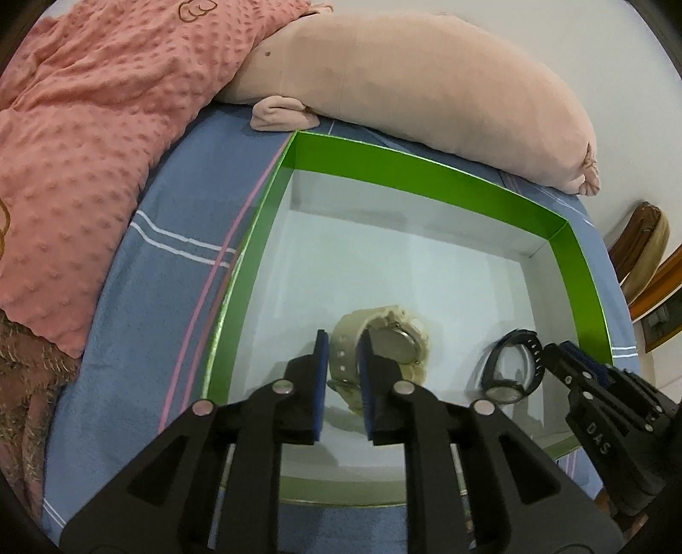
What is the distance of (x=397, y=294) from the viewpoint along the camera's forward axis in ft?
0.637

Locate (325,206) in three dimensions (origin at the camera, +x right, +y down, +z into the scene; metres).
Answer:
(-0.013, -0.055, 0.216)

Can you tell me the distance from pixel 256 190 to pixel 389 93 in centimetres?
19.1

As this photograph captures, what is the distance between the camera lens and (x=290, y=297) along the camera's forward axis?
0.178m

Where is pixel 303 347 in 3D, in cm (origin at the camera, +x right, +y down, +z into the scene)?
(-2.4, 4.9, 16.2)

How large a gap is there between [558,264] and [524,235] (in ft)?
0.161

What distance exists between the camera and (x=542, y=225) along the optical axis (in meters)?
0.202

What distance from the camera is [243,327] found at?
0.124m

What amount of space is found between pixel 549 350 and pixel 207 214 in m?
0.295

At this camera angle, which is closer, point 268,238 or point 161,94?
point 268,238

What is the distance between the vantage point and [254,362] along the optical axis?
0.490ft

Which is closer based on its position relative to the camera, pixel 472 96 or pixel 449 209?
pixel 449 209

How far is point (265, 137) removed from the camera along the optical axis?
0.908 feet

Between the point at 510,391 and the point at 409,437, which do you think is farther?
the point at 510,391

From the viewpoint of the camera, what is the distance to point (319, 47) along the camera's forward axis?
0.235 m

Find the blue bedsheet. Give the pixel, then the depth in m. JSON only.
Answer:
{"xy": [171, 298], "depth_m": 0.160}

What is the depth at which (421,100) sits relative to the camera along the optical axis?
0.251 meters

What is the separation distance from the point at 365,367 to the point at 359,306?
9.0 centimetres

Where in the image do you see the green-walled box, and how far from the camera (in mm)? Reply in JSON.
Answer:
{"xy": [409, 171], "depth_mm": 181}
